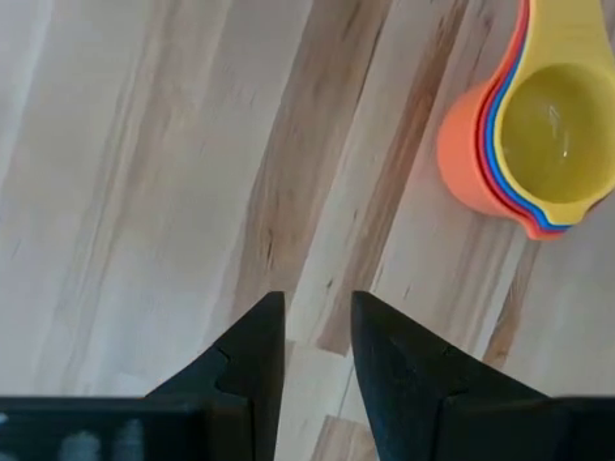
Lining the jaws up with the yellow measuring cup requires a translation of 14.5 cm to the right and 3.2 cm up.
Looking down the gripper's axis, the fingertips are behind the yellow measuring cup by 13.8 cm.
